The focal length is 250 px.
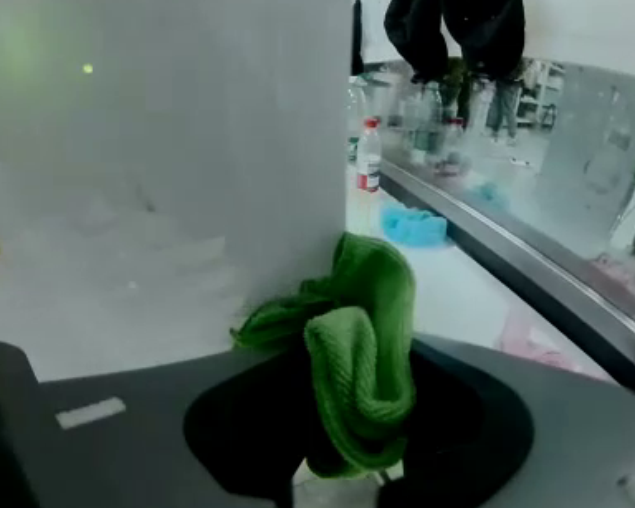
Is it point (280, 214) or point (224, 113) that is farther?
point (280, 214)

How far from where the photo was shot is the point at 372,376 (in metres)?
0.082

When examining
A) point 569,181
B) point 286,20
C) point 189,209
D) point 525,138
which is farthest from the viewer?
point 525,138

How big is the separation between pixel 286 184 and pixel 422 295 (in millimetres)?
362

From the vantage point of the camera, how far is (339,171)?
89mm

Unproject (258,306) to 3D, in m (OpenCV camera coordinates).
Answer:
(-0.026, 0.023, 0.111)

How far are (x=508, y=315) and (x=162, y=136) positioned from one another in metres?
0.449

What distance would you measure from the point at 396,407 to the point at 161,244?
96 mm

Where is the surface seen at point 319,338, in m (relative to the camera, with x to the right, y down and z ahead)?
(0.000, 0.029, 0.086)

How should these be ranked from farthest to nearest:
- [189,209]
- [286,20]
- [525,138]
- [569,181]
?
[525,138] > [569,181] > [189,209] > [286,20]

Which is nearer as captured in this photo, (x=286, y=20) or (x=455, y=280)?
(x=286, y=20)

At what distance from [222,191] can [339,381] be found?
73mm

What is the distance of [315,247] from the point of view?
0.102m

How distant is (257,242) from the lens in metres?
0.095

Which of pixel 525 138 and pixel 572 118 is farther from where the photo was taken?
pixel 525 138

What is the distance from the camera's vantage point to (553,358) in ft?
0.821

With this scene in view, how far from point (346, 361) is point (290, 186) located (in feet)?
0.206

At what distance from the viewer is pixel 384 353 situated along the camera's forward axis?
88mm

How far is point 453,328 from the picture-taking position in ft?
1.086

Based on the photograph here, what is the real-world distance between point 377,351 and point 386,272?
3.2 centimetres

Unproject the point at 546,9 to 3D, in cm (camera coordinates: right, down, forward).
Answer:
(34.1, -36.7, 16.5)

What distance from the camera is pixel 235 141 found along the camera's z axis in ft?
0.236

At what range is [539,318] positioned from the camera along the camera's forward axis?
30.1cm
